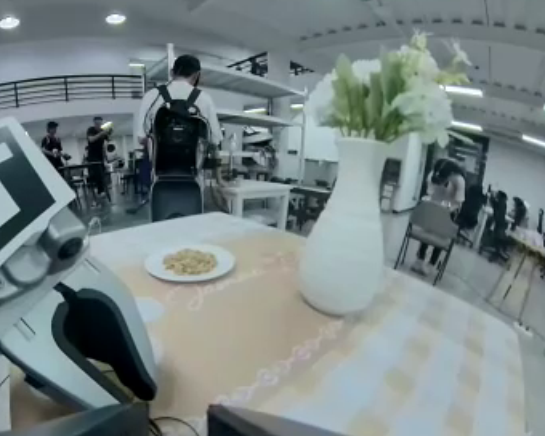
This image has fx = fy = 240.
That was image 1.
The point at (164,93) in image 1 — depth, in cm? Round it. 131 centimetres
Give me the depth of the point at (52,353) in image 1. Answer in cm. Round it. 8 centimetres
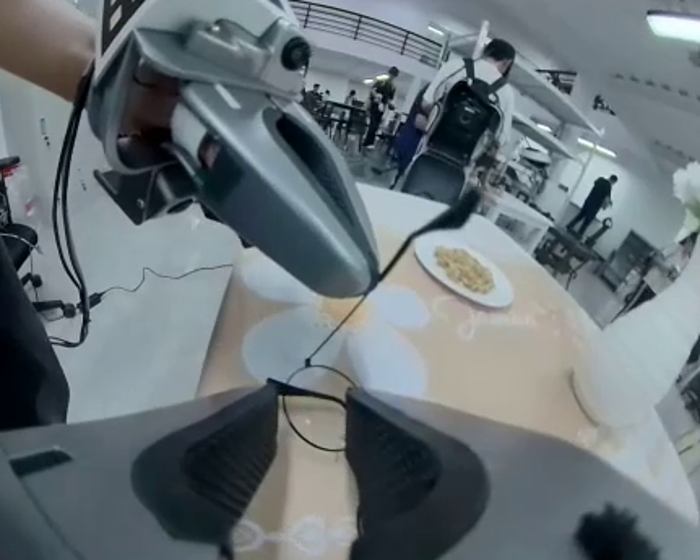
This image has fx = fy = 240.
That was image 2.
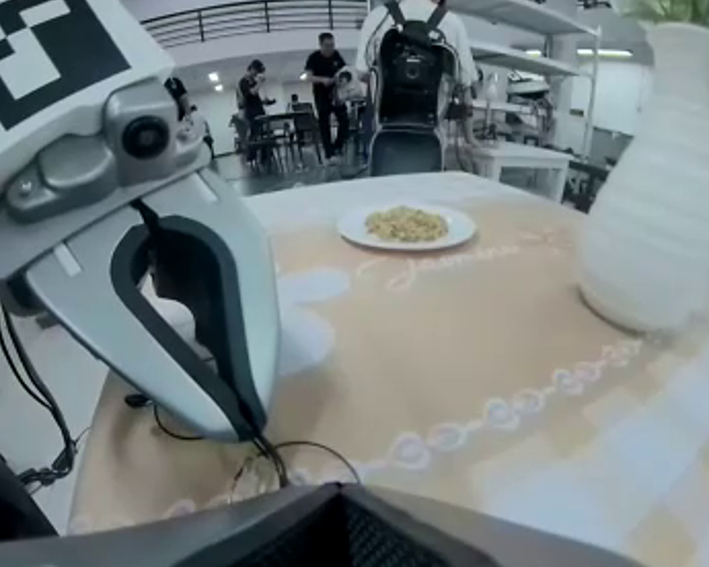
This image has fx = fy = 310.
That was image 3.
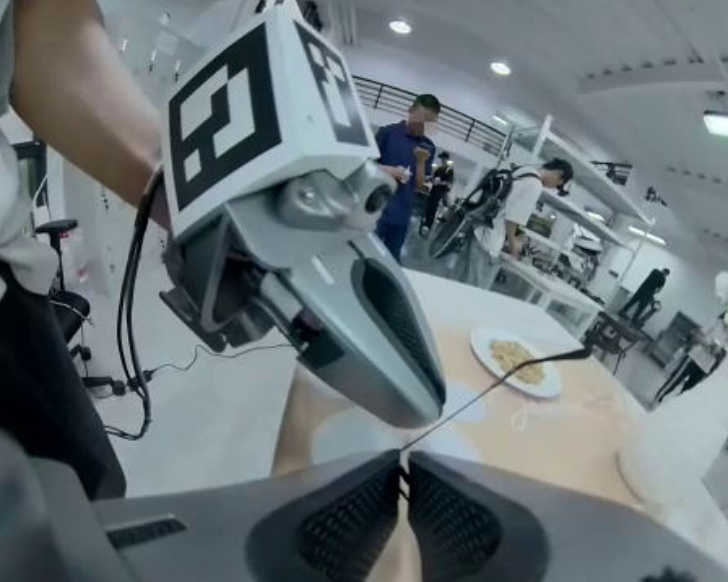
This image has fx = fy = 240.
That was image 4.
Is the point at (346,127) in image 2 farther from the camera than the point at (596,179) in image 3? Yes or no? Yes
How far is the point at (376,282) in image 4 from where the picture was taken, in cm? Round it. 15 centimetres
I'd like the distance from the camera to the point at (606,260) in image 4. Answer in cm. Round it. 209 centimetres
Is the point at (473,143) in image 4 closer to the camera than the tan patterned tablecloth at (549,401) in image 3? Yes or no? No
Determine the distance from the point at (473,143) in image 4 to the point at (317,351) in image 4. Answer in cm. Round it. 669 centimetres
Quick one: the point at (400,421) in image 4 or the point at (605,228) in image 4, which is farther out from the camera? The point at (605,228) in image 4
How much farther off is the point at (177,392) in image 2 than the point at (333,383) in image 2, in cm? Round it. 54 centimetres
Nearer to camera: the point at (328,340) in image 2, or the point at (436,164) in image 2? The point at (328,340) in image 2
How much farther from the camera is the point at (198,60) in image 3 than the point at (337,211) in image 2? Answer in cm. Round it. 425 centimetres
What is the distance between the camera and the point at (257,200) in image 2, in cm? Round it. 9 centimetres
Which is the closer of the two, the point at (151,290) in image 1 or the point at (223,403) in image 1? The point at (223,403) in image 1
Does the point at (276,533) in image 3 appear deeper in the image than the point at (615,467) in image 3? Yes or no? No
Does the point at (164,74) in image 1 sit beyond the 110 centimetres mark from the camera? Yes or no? Yes
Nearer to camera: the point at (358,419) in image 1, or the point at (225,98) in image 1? The point at (358,419) in image 1
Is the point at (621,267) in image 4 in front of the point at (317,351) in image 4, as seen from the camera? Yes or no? No
